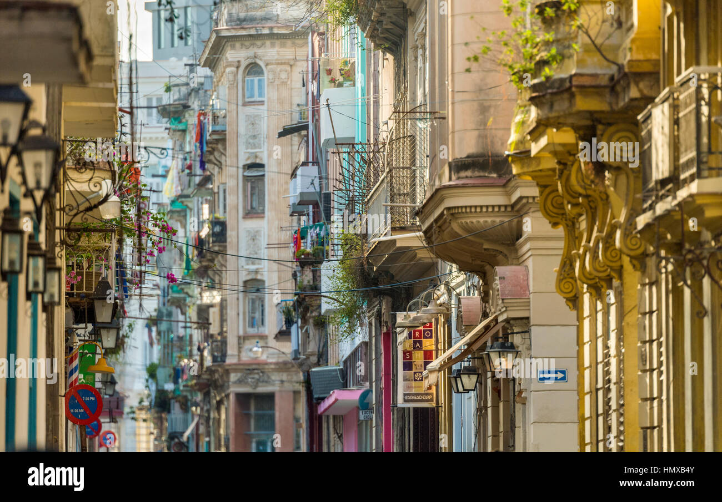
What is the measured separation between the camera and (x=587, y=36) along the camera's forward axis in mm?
16406

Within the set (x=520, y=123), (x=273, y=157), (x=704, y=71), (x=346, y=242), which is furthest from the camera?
(x=273, y=157)

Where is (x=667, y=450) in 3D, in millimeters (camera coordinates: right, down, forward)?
(2892, 1888, 15016)

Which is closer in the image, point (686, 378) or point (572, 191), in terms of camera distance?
point (686, 378)

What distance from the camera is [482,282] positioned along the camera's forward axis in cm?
2641

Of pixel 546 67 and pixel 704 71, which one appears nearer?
pixel 704 71

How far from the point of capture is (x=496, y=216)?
920 inches

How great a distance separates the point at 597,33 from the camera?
16.5m

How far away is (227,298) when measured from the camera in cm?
7506

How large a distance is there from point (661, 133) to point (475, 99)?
989 cm

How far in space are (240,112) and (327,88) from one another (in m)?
28.1

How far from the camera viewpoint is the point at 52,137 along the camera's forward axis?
16000mm

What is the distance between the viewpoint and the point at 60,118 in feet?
63.3

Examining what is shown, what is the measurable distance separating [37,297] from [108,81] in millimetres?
4198

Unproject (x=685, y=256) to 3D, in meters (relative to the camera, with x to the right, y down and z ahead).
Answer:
(2.71, 0.05, 13.31)

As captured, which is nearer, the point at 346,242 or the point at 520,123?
the point at 520,123

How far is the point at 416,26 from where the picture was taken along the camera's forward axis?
3066cm

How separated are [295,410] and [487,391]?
153ft

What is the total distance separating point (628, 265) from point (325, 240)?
30.7 m

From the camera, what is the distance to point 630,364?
17109 millimetres

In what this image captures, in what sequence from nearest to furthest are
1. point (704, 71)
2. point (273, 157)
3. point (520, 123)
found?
point (704, 71), point (520, 123), point (273, 157)

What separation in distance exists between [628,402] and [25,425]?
20.9 ft

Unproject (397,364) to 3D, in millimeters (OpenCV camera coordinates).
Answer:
(827, 2538, 35625)
